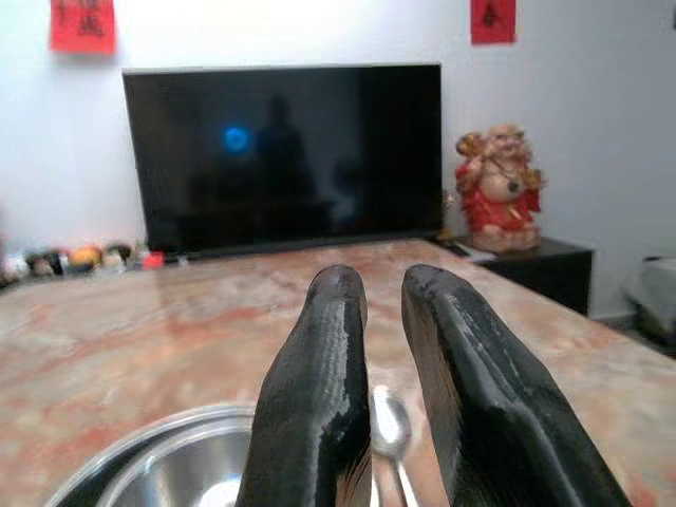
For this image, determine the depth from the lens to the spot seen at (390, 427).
about 325 millimetres
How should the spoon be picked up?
Grip it gently by its thin handle, keeping the fingers off the bowl end.
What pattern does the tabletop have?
Marble-like, mottled veining
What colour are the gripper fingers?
Black
